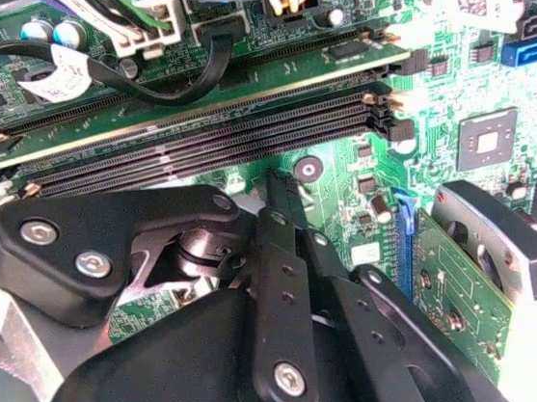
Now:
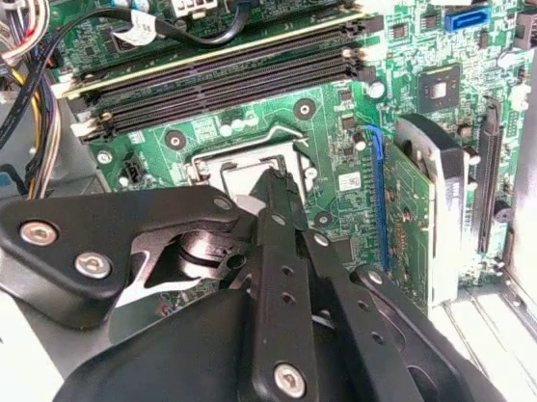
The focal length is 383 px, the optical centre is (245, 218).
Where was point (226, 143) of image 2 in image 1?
hidden
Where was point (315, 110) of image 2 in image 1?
[323, 170]
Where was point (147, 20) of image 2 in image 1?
[75, 61]
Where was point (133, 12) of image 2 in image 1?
[54, 48]
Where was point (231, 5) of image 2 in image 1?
[203, 37]
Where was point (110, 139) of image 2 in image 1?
hidden
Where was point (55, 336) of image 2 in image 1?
on the gripper
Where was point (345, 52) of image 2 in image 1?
[367, 97]
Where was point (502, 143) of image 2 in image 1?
out of view
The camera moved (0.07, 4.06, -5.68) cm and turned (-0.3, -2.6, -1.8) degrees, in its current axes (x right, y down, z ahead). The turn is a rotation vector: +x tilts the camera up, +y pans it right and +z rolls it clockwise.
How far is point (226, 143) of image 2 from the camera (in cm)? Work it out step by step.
In image 1: hidden, so can't triangulate
Estimated depth ≈ 22.2 cm
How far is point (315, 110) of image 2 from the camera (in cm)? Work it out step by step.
In image 1: (323, 170)
Lens distortion: small
Corrected for the turn = (323, 170) rotated by (0.3, 2.6, 1.8) degrees = (343, 170)
Disparity in y = 170 − 110 = 60 px
Pixels from centre = 170 − 218 = -48 px
Depth = (focal length × move down − pixels from centre × move ahead) / disparity = (383 × 4.06 − (-48) × (-5.68)) / 60 = (1554.98 − 272.64) / 60 = 1282.34 / 60 = 21.4 cm
